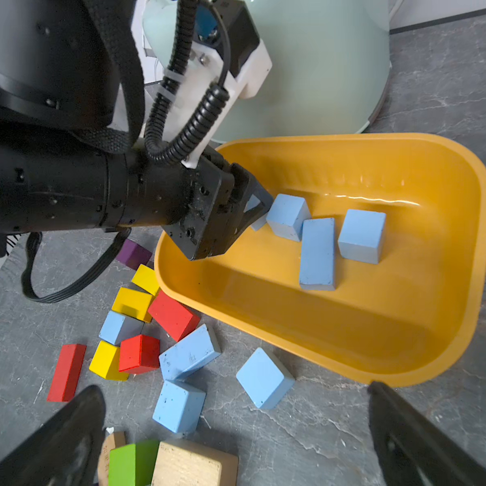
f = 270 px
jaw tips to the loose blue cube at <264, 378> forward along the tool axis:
7.9 centimetres
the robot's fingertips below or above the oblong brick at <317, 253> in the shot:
below
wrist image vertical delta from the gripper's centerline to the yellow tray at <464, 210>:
2.4 centimetres up
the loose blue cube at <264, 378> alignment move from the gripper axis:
2.1 centimetres right / 9.1 centimetres down
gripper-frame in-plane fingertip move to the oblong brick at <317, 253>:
7.1 centimetres right / 2.8 centimetres down
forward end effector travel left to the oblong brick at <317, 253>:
14.9 centimetres
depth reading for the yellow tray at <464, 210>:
18.1 centimetres
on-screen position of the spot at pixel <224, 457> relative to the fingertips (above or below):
below
